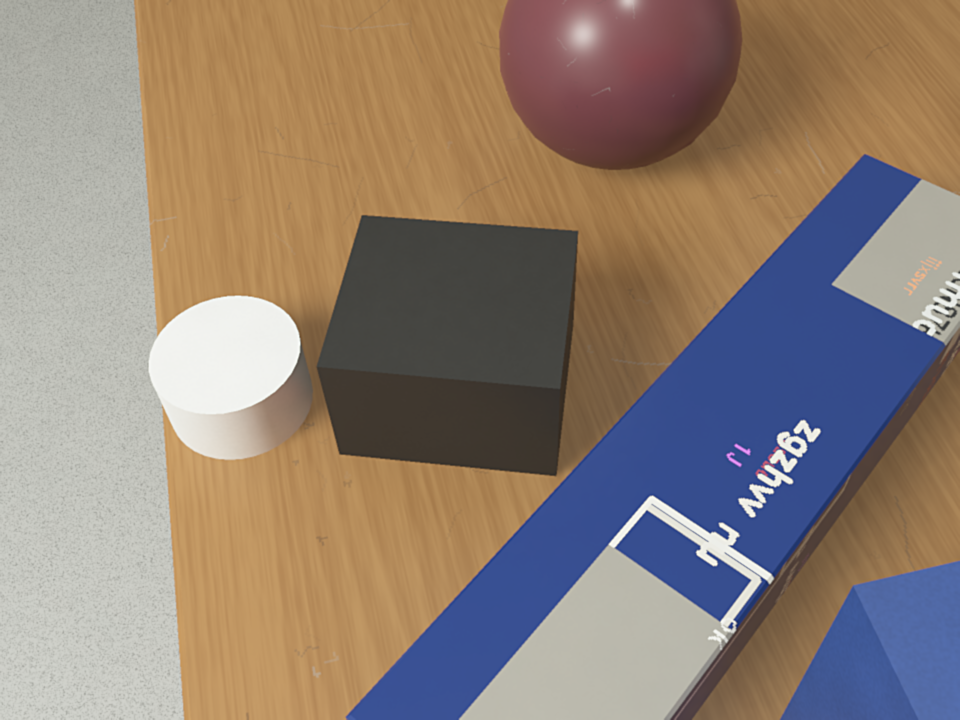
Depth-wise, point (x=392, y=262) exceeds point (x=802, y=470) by 1.5 inches.
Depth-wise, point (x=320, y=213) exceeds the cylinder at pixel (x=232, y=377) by 2.6 inches.
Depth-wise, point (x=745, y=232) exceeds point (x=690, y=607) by 4.4 inches.
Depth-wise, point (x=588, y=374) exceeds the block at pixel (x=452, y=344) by 1.6 inches.
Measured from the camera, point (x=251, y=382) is 10.4 inches away.
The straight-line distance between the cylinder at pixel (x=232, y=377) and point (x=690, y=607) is 5.0 inches.
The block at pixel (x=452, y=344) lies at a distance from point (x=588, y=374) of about 2.2 inches.
